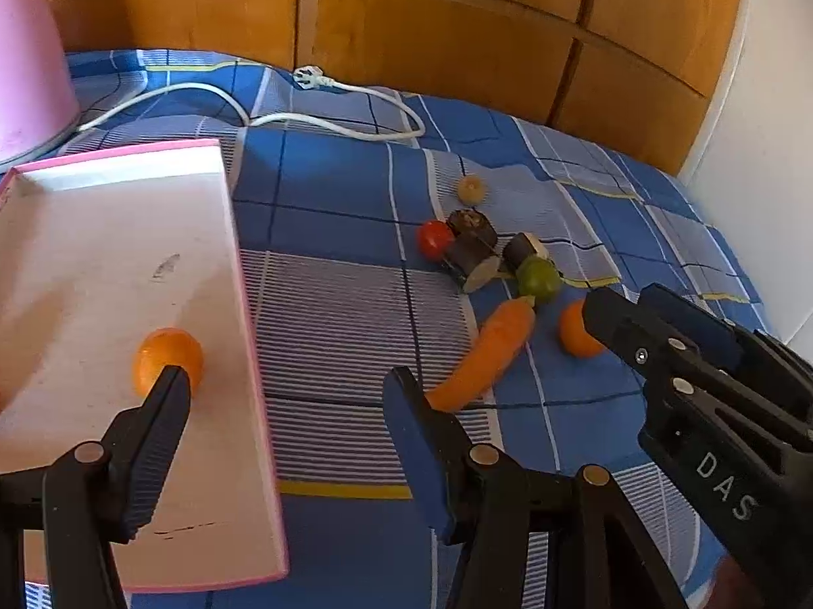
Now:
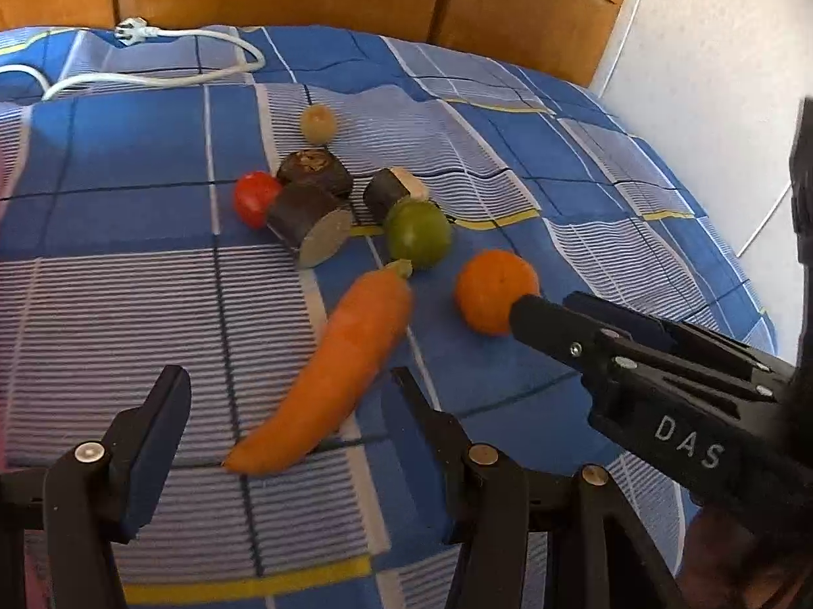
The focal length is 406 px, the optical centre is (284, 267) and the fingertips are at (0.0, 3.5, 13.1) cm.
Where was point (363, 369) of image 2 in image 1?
[503, 358]
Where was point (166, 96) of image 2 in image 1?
[356, 146]
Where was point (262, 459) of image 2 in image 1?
[441, 403]
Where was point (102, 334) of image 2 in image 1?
[324, 313]
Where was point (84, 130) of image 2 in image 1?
[290, 159]
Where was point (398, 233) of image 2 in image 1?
[527, 279]
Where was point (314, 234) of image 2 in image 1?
[477, 271]
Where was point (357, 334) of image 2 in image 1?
[503, 334]
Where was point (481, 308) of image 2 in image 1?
[573, 338]
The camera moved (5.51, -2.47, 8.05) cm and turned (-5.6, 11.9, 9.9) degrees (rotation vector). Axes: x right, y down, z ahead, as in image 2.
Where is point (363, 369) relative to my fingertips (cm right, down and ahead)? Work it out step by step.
In image 1: (503, 358)
Lens distortion: significant, but it mostly cancels in the depth
With the camera's turn undone = (503, 358) rotated by (5.6, -11.9, -9.9) degrees = (410, 283)
Parallax in y = 283 - 369 = -86 px
Pixels from centre = 283 - 267 = 16 px
Depth = (focal length * move down - pixels from centre * move ahead) / parallax = (406 * (-2.47) - 16 * 8.05) / (-86) = (-1002.82 - 128.8) / (-86) = -1131.62 / (-86) = 13.2 cm
Right of the camera = (x - centre x) * depth / focal length = (363 - 284) * 13.2 / 406 = 2.6 cm
Down from the camera = (y - centre y) * depth / focal length = (369 - 267) * 13.2 / 406 = 3.3 cm
From the fingertips = (right, down, depth) - fingertips = (2.6, 3.3, 13.2) - (0.0, 3.5, 13.1) = (2.6, -0.2, 0.1) cm
Would the fingertips close on that exact spot? maybe
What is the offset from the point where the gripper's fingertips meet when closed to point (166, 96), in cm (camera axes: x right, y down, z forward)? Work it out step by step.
In image 1: (356, 146)
Lens distortion: too large to triangulate
Depth ≈ 25.7 cm
Right of the camera ≈ -8.3 cm
Down from the camera ≈ -12.0 cm
From the fingertips = (right, down, depth) - fingertips = (-8.3, -12.0, 25.7) - (0.0, 3.5, 13.1) = (-8.3, -15.5, 12.6) cm
Would the fingertips close on that exact spot? no
